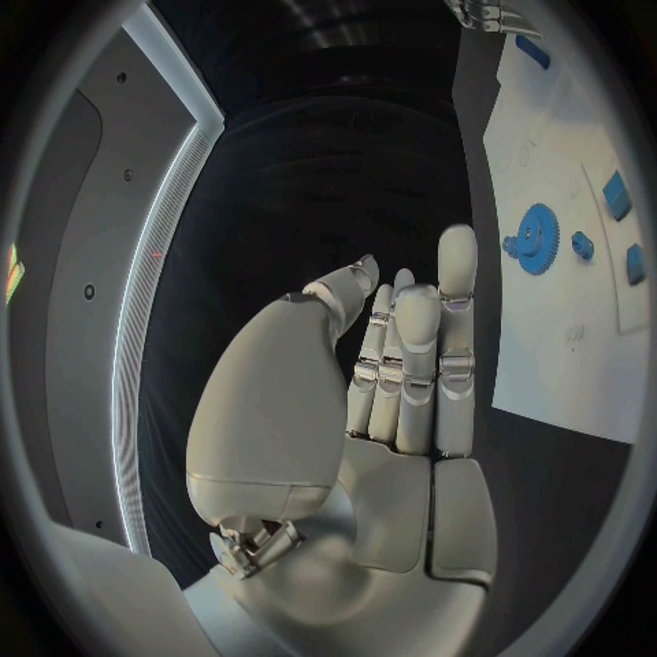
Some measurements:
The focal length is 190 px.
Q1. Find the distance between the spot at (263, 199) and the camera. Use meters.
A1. Estimated at 0.76 m.

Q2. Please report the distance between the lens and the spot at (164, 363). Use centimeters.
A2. The camera is 80 cm from the spot at (164, 363).

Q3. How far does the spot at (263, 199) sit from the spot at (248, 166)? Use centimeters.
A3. 29 cm

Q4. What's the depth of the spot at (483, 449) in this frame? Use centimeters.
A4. About 18 cm from the camera.

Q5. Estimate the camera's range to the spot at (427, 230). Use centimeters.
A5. About 57 cm from the camera.

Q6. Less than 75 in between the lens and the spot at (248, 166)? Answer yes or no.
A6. Yes

